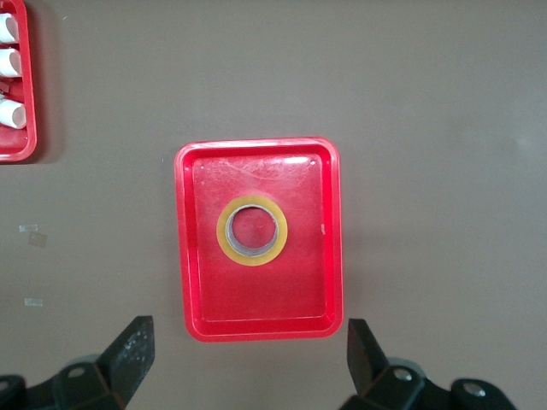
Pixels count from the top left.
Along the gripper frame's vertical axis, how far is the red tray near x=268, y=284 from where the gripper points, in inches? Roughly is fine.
Go 5 inches down.

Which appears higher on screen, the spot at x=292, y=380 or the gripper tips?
In the picture, the gripper tips appear higher than the spot at x=292, y=380.

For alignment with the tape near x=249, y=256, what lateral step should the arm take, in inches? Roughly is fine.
1 inch left.

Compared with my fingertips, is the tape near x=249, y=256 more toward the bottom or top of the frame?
The tape near x=249, y=256 is closer to the top edge than the fingertips.

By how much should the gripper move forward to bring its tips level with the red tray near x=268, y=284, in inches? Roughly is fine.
16 inches.

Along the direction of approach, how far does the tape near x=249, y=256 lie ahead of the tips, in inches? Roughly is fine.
14 inches more.

